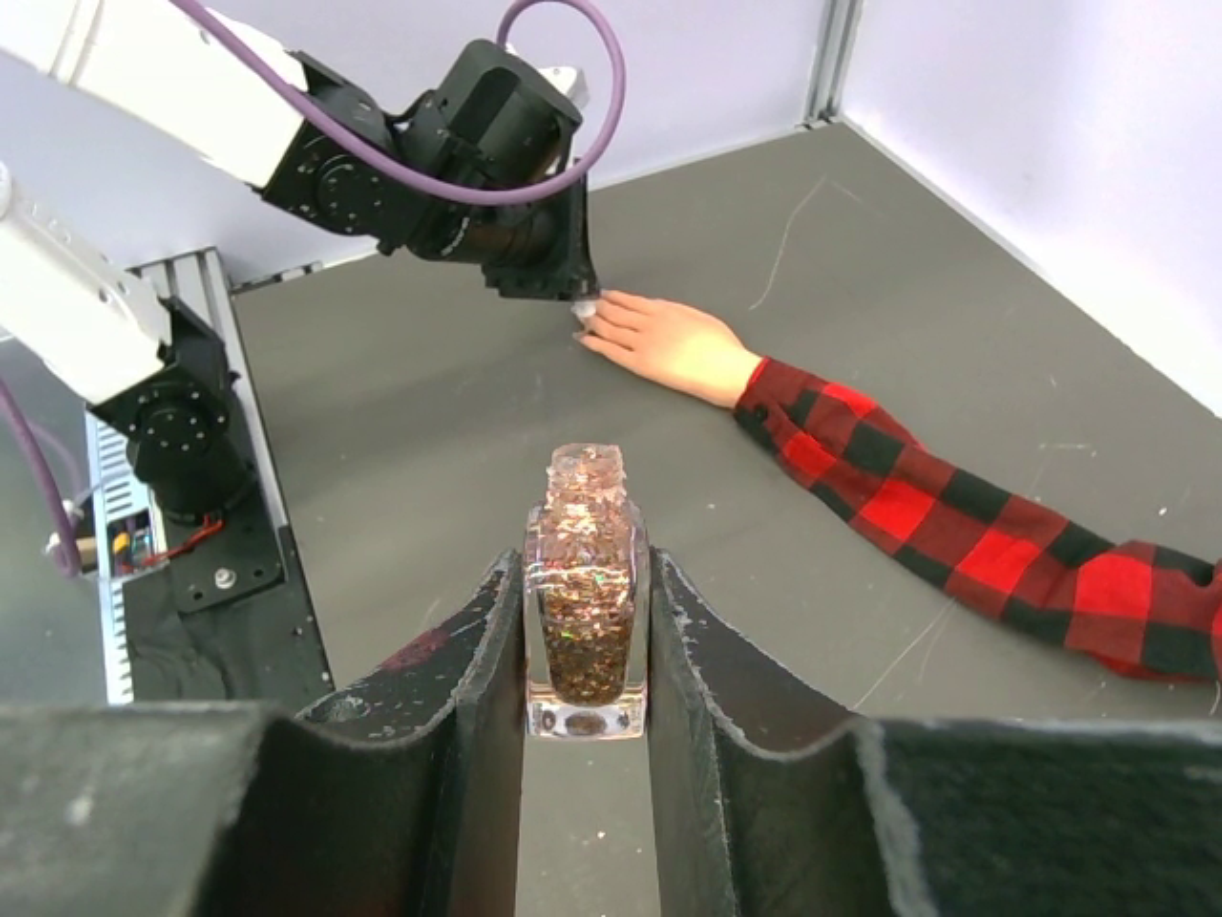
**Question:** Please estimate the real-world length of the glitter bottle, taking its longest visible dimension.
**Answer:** 5.2 centimetres

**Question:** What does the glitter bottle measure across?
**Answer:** 2.0 centimetres

